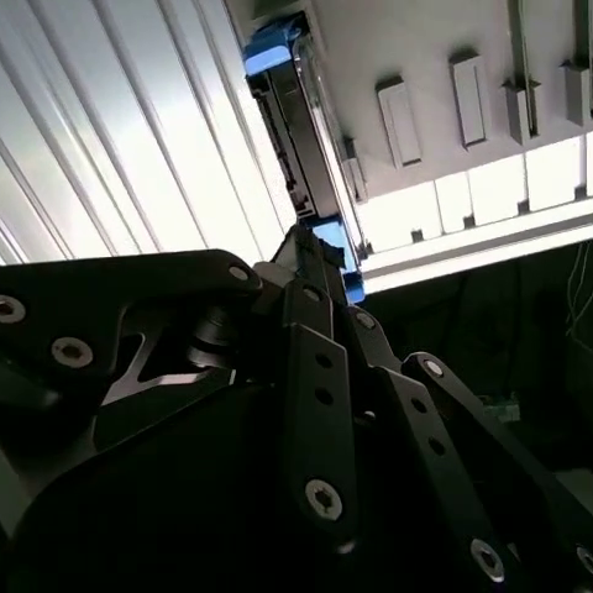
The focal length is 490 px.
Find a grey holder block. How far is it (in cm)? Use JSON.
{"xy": [392, 92], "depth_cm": 30.8}
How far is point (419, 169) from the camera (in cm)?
34.3
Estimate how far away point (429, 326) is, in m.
1.387
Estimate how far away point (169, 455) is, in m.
0.069
